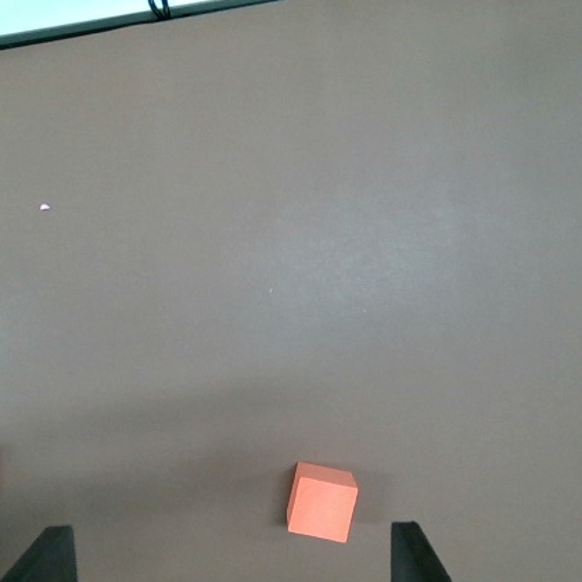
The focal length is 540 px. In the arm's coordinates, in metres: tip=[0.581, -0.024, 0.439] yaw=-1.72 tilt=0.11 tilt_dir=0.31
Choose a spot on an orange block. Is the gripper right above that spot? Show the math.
Orange block: pixel (324, 492)
Going straight down, the gripper lands at: (276, 379)
Error right in the image ≈ 0.049 m
Error up in the image ≈ -0.111 m
Image right, in the arm's axes = (cos(yaw), sin(yaw)) = (cos(-1.72), sin(-1.72)) = (-0.149, -0.989)
Image up, in the arm's axes = (-sin(yaw), cos(yaw)) = (0.989, -0.149)
Move = error right × image right + error up × image up = 0.049 × (-0.149, -0.989) + (-0.111) × (0.989, -0.149) = (-0.117, -0.032) m
Goal = tip + move = (0.581, -0.024) + (-0.117, -0.032) = (0.464, -0.056) m
Length of the move = √((-0.117)² + (-0.032)²) = 0.121 m
Lined up (within 0.02 m)? 0.121 ≥ 0.02, so no
